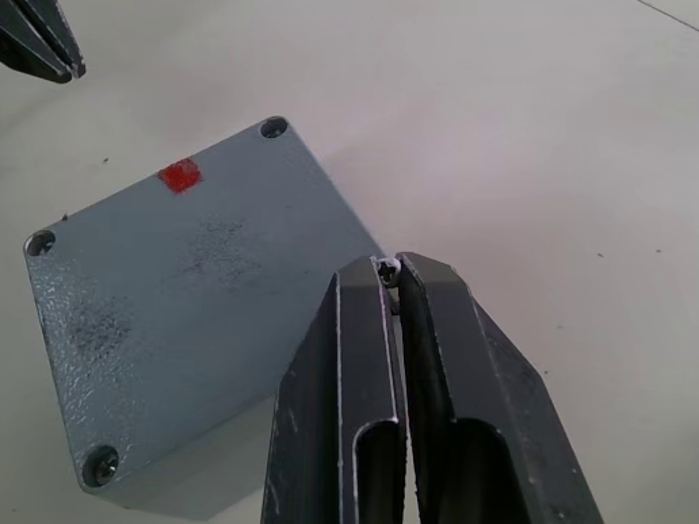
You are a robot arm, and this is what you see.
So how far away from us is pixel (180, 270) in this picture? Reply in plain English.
Looking through the camera, pixel (180, 270) is about 121mm away.
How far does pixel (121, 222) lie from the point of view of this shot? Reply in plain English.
Pixel (121, 222) sits 131mm from the camera.
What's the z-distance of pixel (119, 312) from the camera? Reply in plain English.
From the viewpoint of this photo, pixel (119, 312) is 118mm away.
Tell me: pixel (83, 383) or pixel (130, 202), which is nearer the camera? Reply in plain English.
Between pixel (83, 383) and pixel (130, 202), the one that comes first in depth is pixel (83, 383).
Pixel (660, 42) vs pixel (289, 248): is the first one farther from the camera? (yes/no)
yes
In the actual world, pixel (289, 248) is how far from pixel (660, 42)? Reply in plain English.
The actual distance between pixel (289, 248) and pixel (660, 42) is close to 204mm.
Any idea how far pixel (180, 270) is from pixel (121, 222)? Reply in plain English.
Pixel (121, 222) lies at a distance from pixel (180, 270) of about 24mm.
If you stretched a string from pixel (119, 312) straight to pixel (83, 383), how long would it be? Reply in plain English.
The distance of pixel (119, 312) from pixel (83, 383) is about 17mm.
